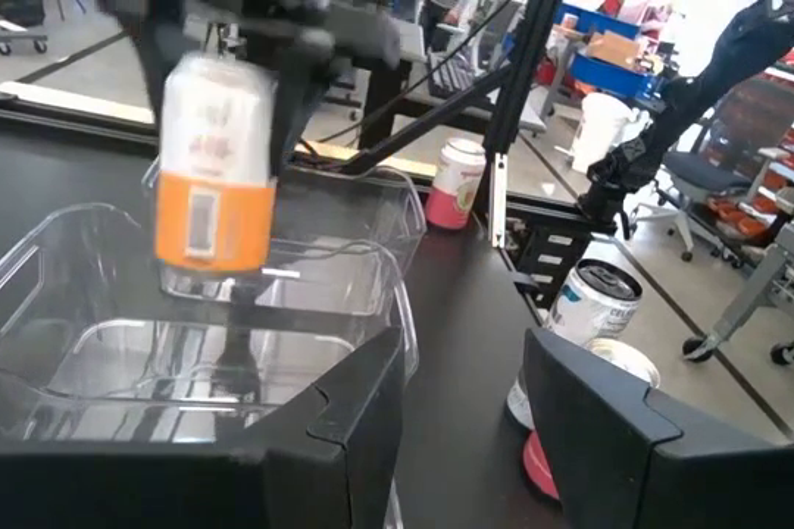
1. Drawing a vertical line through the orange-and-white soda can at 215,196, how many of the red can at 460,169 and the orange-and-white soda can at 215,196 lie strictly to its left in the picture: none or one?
None
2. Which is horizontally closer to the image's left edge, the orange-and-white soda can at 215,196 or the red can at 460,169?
The orange-and-white soda can
